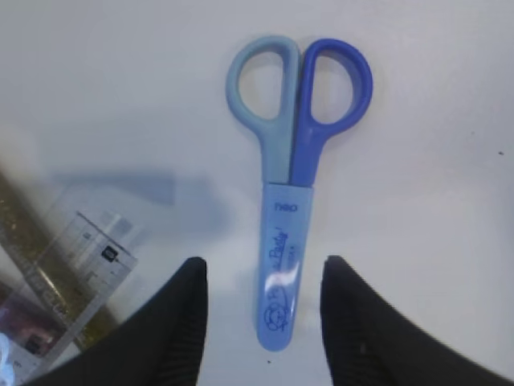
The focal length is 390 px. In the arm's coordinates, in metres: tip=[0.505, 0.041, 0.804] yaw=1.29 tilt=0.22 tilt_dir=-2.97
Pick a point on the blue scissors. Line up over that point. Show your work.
Blue scissors: pixel (289, 185)
Where the gripper would land: (273, 254)
Error right in the image: about 0.006 m
Error up in the image: about 0.027 m
Image right, in the arm's axes = (cos(yaw), sin(yaw)) = (cos(1.29), sin(1.29)) = (0.277, 0.961)
Image up, in the arm's axes = (-sin(yaw), cos(yaw)) = (-0.961, 0.277)
Move = error right * image right + error up * image up = 0.006 * (0.277, 0.961) + 0.027 * (-0.961, 0.277) = (-0.024, 0.013) m
Goal = tip + move = (0.505, 0.041) + (-0.024, 0.013) = (0.481, 0.054) m
Length of the move = sqrt((-0.024)^2 + 0.013^2) = 0.027 m
Already lined up (within 0.02 m)? 0.027 >= 0.02, so no
